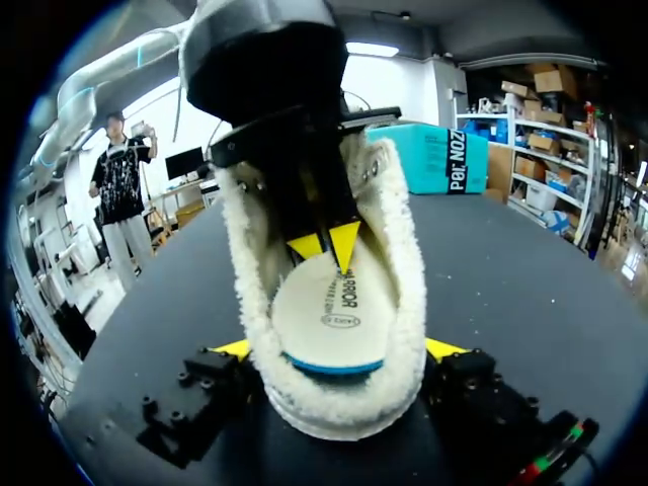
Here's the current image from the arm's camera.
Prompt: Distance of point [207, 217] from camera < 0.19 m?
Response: Nope

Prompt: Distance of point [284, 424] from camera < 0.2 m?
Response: Yep

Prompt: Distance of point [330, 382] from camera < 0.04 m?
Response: Nope

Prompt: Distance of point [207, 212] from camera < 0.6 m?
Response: Yep

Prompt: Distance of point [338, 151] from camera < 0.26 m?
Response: Yep

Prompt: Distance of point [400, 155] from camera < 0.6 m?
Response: Yep

